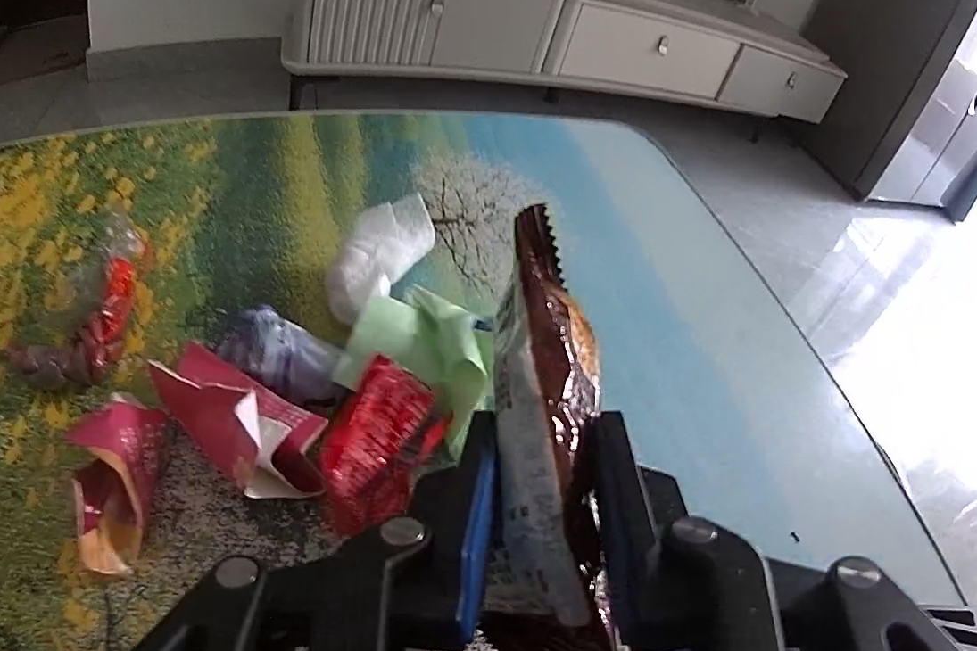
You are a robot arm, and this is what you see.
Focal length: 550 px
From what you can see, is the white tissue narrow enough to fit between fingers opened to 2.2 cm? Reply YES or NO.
NO
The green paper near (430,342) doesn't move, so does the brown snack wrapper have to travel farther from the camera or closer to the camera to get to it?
Farther
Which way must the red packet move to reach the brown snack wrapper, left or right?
Right
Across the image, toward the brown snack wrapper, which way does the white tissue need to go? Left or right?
Right
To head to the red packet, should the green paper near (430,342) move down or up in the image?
Down
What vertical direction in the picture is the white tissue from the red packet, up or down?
Up
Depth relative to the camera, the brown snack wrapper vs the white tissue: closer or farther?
Closer
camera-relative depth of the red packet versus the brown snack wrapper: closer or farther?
Farther
